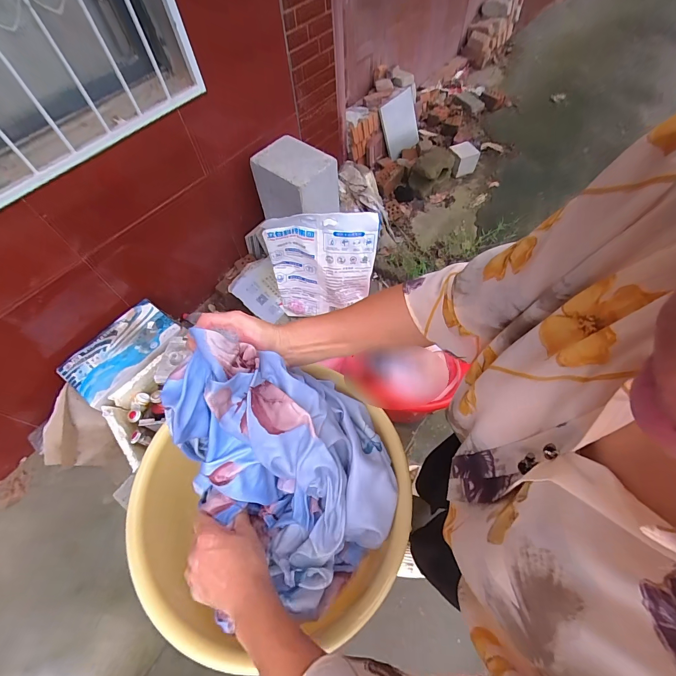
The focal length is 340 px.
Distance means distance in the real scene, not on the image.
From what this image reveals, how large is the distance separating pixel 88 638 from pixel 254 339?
4.700ft

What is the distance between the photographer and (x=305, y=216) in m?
0.966

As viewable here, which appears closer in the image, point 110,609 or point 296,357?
point 296,357

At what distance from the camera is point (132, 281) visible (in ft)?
5.921

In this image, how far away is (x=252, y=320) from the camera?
15.54 inches

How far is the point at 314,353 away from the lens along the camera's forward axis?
426 mm

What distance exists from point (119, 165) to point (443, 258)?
168.6cm

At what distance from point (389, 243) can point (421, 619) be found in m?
1.753

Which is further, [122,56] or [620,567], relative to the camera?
[122,56]

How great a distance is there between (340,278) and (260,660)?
0.928 metres

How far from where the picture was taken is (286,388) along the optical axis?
383 mm

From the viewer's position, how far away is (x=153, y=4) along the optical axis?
1.009m

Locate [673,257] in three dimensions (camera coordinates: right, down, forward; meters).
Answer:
(0.184, -0.044, 0.185)

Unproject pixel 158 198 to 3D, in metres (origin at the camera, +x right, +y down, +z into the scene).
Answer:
(-0.823, -0.639, 1.552)

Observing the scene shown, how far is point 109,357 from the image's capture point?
134.1 centimetres

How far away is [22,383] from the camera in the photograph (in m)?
1.568

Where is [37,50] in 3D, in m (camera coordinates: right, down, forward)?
(-0.820, -0.786, 0.923)

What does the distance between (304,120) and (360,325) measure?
6.522 ft

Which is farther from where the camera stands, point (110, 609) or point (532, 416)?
point (110, 609)

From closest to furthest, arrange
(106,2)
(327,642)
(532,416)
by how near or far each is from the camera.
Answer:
(532,416) < (327,642) < (106,2)

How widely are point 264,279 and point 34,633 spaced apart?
1622 millimetres

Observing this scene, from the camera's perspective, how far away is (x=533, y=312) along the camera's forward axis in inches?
11.18

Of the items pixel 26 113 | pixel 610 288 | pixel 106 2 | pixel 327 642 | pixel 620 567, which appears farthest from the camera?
pixel 106 2
